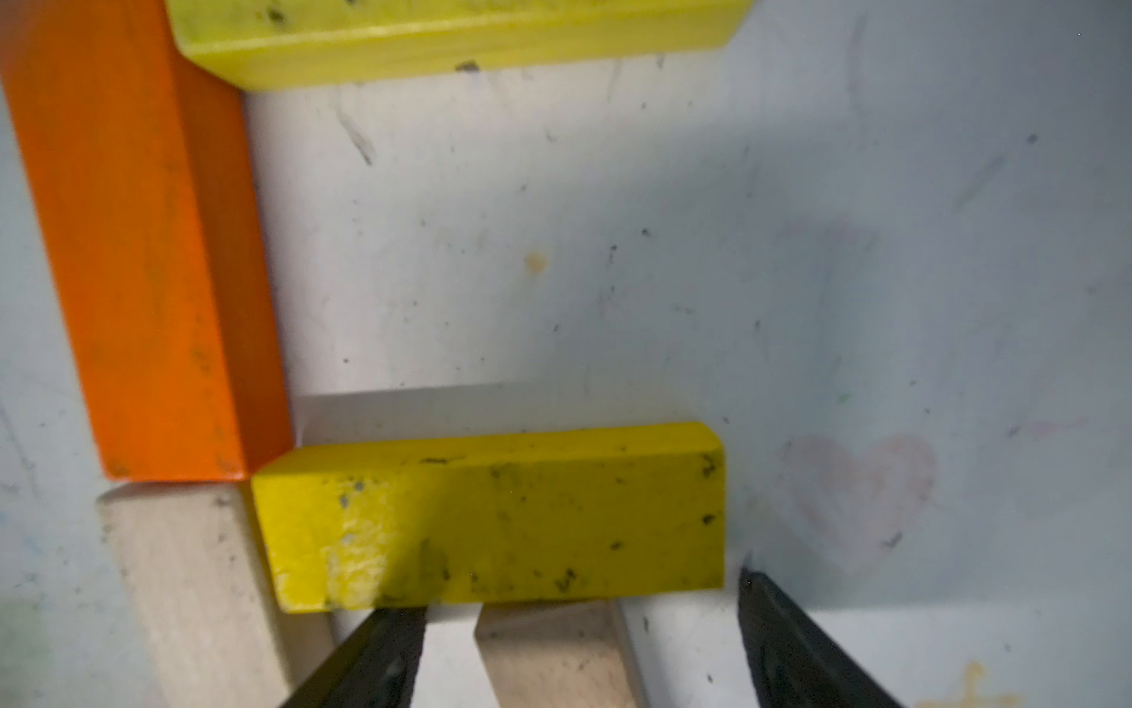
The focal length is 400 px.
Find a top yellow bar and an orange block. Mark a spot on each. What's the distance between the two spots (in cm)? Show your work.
Top yellow bar: at (265, 45), depth: about 6.1 cm
Orange block: at (127, 124), depth: about 6.4 cm
Difference across the image: about 2.6 cm
Depth difference = 6.4 - 6.1 = 0.3 cm
Distance = sqrt(difference across the image^2 + depth difference^2) = sqrt(2.6^2 + 0.3^2) = 2.6 cm
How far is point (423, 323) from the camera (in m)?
0.083
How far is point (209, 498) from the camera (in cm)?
7.7
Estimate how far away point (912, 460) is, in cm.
8.8
